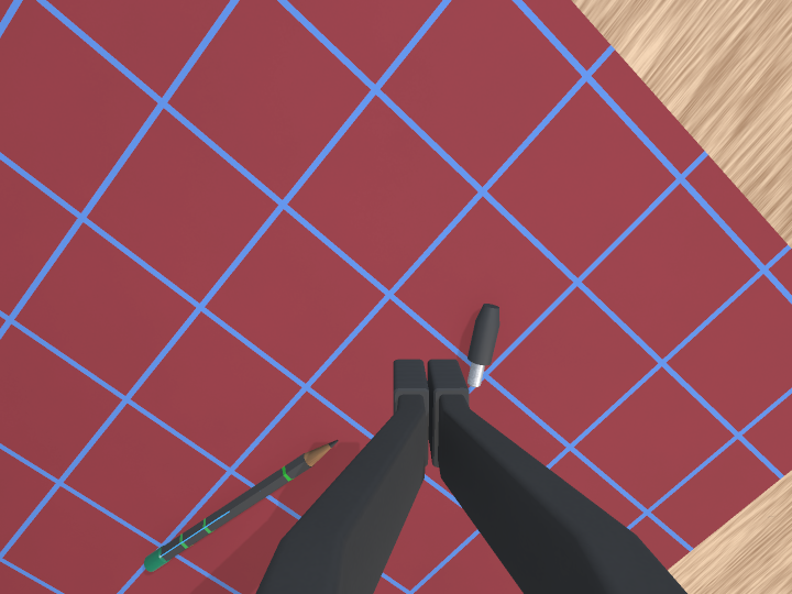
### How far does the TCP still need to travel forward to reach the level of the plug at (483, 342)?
The plug at (483, 342) is 3.4 cm ahead.

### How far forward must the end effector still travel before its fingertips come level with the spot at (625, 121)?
Around 4.4 cm to go.

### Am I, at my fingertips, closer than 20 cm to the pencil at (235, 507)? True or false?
True.

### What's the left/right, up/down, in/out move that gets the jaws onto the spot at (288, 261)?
5.0 cm left, 3.5 cm up and 4.2 cm forward in the gripper frame.

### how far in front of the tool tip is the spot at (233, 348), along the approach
4.2 cm.

